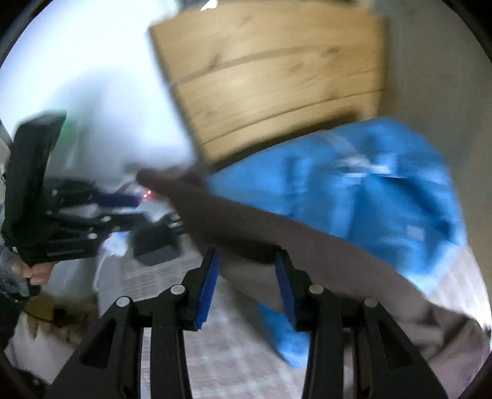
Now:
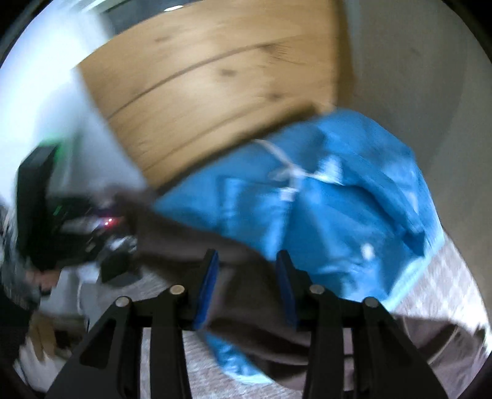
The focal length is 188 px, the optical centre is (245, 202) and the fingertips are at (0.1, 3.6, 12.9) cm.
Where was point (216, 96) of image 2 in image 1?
[284, 85]
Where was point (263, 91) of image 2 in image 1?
[323, 89]
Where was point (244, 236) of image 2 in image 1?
[315, 210]
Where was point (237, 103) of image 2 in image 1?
[300, 95]
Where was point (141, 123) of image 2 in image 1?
[210, 96]
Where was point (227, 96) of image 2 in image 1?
[292, 88]
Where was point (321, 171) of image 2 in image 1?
[381, 163]
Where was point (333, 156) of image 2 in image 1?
[390, 152]
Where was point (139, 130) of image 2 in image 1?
[207, 103]
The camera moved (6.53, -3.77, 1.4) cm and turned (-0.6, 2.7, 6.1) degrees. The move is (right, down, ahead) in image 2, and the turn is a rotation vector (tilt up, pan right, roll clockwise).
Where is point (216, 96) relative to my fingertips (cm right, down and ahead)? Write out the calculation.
In image 1: (284, 85)
Lens distortion: too large to triangulate
Depth ~ 21.2 cm
Right of the camera ~ -3.7 cm
Down from the camera ~ -13.6 cm
From the fingertips = (right, down, depth) - fingertips = (-3.7, -13.6, 21.2) - (0.1, 3.6, 12.9) = (-3.8, -17.2, 8.3) cm
Would closing now pinch that exact spot? no
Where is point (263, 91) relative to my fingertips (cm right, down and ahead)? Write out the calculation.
In image 1: (323, 89)
Lens distortion: too large to triangulate
Depth ~ 25.0 cm
Right of the camera ~ 2.8 cm
Down from the camera ~ -17.1 cm
From the fingertips = (right, down, depth) - fingertips = (2.8, -17.1, 25.0) - (0.1, 3.6, 12.9) = (2.7, -20.7, 12.1) cm
Would closing now pinch that exact spot? no
